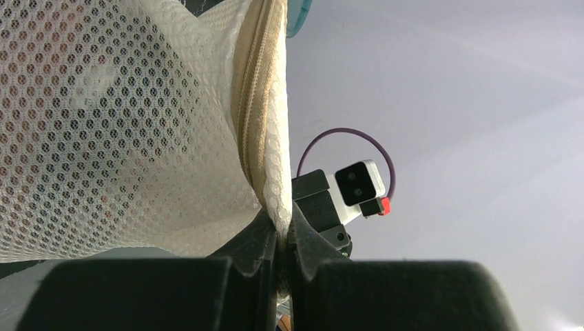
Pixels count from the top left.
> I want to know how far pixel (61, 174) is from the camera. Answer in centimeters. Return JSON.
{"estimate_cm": 17.6}
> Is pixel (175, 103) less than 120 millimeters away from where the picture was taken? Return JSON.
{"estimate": false}
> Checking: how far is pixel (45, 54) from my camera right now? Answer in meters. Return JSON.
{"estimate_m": 0.167}
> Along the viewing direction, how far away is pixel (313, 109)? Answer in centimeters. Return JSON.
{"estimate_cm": 78.0}
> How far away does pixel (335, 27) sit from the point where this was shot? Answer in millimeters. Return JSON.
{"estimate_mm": 749}
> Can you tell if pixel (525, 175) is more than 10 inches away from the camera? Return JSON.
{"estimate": true}
